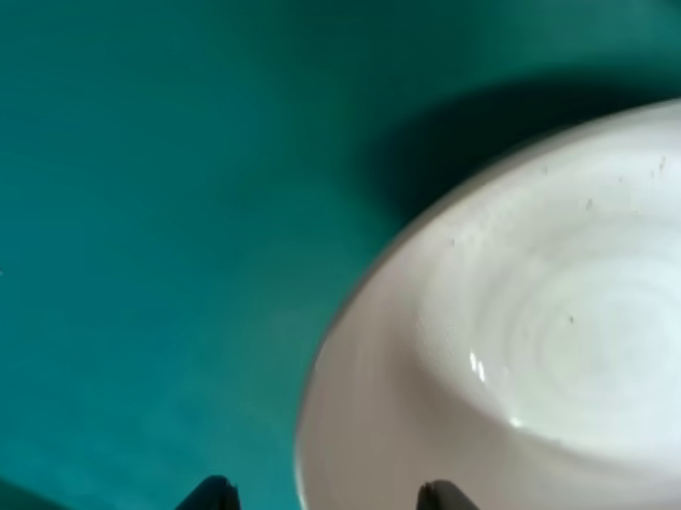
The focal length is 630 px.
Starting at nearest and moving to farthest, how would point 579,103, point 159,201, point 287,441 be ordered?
point 579,103 → point 159,201 → point 287,441

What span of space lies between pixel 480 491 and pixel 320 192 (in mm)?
73

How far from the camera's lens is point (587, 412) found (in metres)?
0.135

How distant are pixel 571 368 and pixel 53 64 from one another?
126 millimetres

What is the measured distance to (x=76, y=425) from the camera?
17.0cm

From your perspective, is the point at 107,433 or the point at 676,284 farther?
the point at 107,433

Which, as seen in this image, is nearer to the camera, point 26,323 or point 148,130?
point 148,130

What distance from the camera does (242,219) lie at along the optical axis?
0.139 metres

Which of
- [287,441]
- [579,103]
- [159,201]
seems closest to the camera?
[579,103]

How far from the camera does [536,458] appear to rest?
13.7 centimetres

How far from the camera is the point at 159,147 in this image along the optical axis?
0.135 meters

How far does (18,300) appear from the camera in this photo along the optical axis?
6.18 inches

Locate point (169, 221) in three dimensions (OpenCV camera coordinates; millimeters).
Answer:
(-39, -8, 142)

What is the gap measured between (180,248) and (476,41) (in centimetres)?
7.7

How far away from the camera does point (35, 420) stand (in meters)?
0.172

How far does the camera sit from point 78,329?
15.7cm

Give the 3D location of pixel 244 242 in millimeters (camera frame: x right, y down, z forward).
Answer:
(-22, -3, 141)

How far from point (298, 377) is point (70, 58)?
0.087m

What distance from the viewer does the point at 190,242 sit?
0.469 ft

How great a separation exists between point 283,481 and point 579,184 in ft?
0.351

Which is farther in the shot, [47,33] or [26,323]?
[26,323]

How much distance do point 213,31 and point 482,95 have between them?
54 millimetres

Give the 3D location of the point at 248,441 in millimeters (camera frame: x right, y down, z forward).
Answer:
(-24, 49, 163)
